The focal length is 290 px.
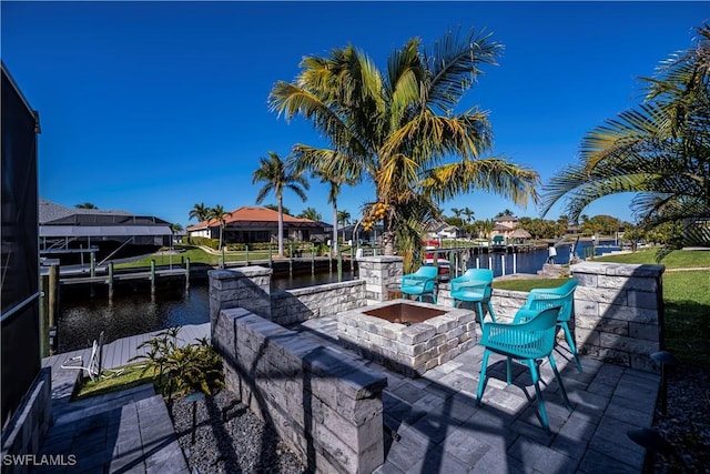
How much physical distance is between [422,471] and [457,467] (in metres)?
0.25

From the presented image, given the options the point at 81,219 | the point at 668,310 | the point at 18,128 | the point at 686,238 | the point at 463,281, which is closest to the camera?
the point at 18,128

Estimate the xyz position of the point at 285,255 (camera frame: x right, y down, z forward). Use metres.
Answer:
(-6.20, 1.69, 26.20)

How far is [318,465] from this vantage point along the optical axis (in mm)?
2125

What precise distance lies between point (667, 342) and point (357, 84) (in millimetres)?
6853

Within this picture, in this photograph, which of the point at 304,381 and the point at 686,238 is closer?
the point at 304,381

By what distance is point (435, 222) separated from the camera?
23.7 feet

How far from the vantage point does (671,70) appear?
120 inches

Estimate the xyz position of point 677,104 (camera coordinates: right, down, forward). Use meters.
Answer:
(3.03, -1.24, 2.75)

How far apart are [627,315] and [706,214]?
133 cm

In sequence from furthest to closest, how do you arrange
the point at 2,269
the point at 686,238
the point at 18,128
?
the point at 686,238 → the point at 18,128 → the point at 2,269

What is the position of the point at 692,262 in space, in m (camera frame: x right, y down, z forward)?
(14.69, 1.11, 12.74)

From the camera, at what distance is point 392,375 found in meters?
3.47

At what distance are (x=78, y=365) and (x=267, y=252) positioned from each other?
75.0 ft

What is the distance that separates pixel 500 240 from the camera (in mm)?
47375

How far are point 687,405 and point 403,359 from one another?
8.36 ft

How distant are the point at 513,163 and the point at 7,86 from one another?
23.2 ft

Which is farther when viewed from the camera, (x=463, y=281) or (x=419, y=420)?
(x=463, y=281)

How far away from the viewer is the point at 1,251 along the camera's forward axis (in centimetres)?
193

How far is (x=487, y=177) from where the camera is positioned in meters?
6.39

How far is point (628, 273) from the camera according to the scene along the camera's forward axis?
11.2 ft

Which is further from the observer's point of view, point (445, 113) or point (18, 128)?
point (445, 113)

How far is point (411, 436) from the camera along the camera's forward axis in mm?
2311
